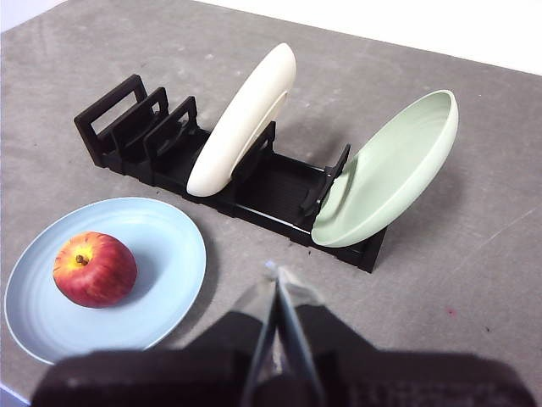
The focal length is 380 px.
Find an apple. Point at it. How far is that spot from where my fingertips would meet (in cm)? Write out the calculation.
Where the fingertips would meet: pixel (277, 276), depth ≈ 13.4 cm
Apple: pixel (94, 268), depth ≈ 35.2 cm
Ahead = object depth - fingertip depth = 35.2 - 13.4 = 21.8 cm
Right of the fingertips ≈ -16.8 cm
Down from the fingertips ≈ 3.5 cm
Total distance = sqrt(ahead^2 + right^2 + down^2) = sqrt(21.8^2 + (-16.8)^2 + 3.5^2) = 27.7 cm
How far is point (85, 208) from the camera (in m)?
0.447
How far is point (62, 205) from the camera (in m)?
0.486
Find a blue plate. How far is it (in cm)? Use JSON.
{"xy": [162, 255], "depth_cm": 43.3}
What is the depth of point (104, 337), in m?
0.371
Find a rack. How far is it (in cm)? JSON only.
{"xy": [271, 191], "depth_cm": 50.1}
